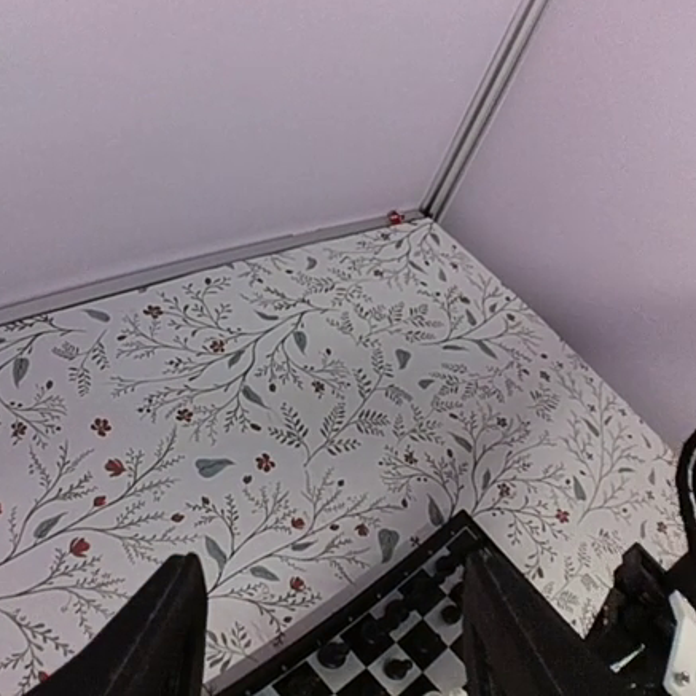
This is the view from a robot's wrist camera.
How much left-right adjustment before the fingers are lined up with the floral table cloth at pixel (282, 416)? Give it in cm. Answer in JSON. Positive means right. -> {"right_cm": -4.7}
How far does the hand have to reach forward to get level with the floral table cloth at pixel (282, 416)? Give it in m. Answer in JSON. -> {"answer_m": 0.336}
